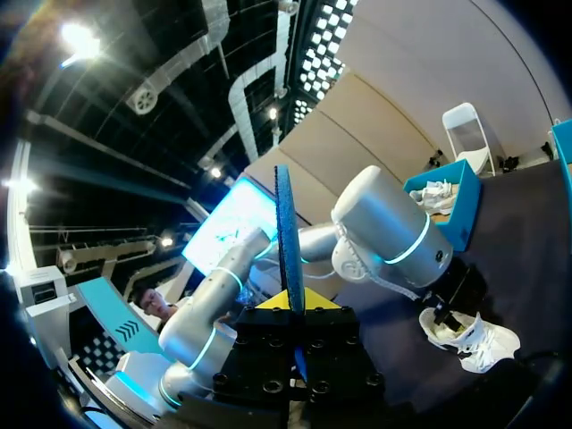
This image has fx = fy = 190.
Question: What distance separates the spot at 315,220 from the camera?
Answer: 6.8 ft

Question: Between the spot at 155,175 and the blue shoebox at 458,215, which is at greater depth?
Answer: the spot at 155,175

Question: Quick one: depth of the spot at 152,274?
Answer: 15.9 ft

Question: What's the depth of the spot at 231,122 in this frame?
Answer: 16.7 ft

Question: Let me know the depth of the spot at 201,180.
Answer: 18.2 ft

